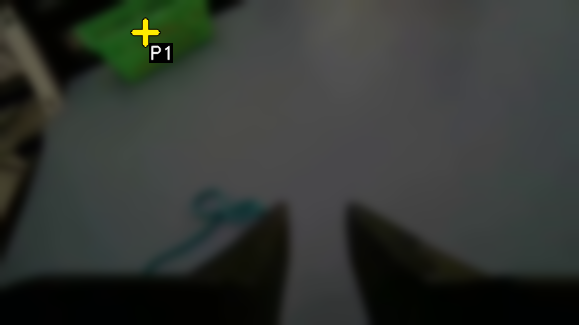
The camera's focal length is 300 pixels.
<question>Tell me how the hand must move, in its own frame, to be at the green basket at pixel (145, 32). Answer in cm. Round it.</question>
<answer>Left 18 centimetres, then up 8 centimetres, then forward 28 centimetres</answer>
